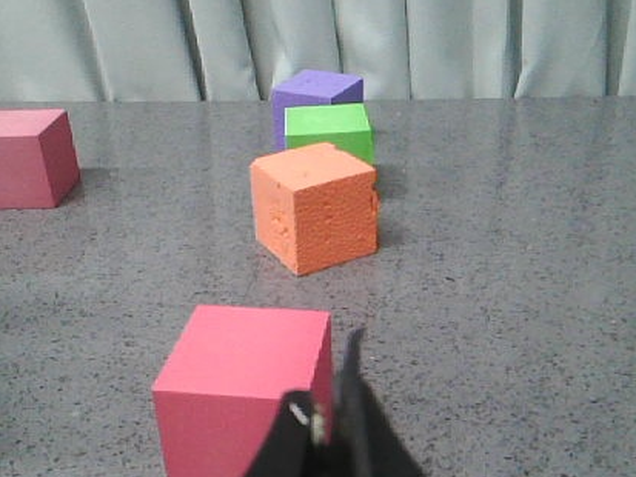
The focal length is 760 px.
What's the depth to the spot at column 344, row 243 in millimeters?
485 mm
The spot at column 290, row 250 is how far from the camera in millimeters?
478 mm
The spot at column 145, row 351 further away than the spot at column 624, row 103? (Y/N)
N
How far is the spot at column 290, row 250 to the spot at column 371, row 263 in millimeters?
55 mm
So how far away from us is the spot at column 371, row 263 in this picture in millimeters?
491 mm
